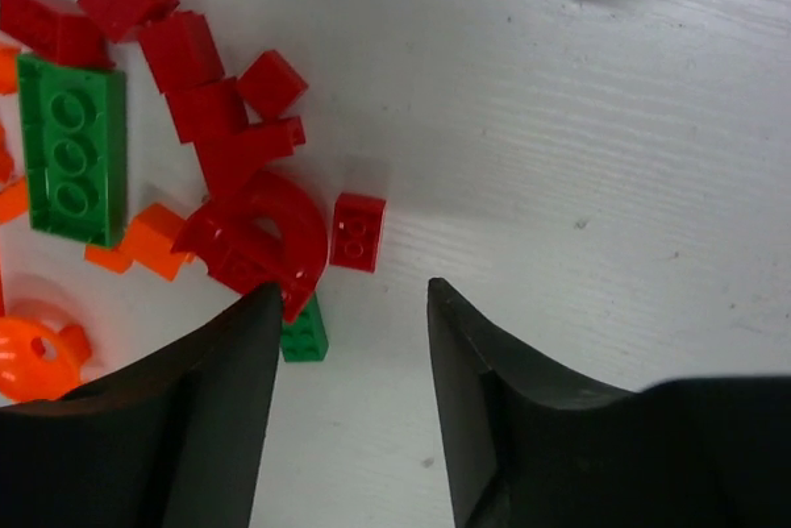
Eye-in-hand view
Input: Sorting the small orange brick near (8, 203) and the small green studded brick near (304, 341) by pixel row counted from the top, smallest first, which ends up first in the list: the small orange brick near (8, 203) or the small green studded brick near (304, 341)?
Output: the small orange brick
Input: Reading the photo as a north-up map, which of the small orange brick near (8, 203) or the small green studded brick near (304, 341) would you reach first when walking in from its northern edge?
Output: the small orange brick
Input: After turning the image 90 degrees clockwise, is the small green studded brick near (304, 341) above or below the small orange brick near (8, 203)?
Output: below
Input: From the camera's spot, on which side of the small green studded brick near (304, 341) should I tell someone to look for the small orange brick near (8, 203), left or right?
Output: left
